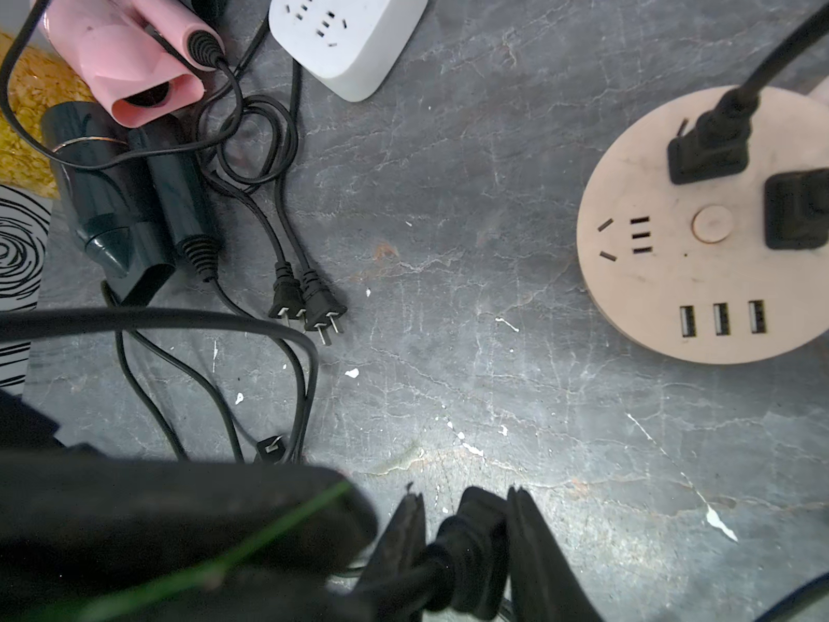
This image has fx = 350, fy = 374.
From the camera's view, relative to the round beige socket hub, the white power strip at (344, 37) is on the left.
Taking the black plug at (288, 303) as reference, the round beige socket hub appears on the right side in the photo.
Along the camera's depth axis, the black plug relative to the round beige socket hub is farther.
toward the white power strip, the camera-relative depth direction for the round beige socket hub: farther
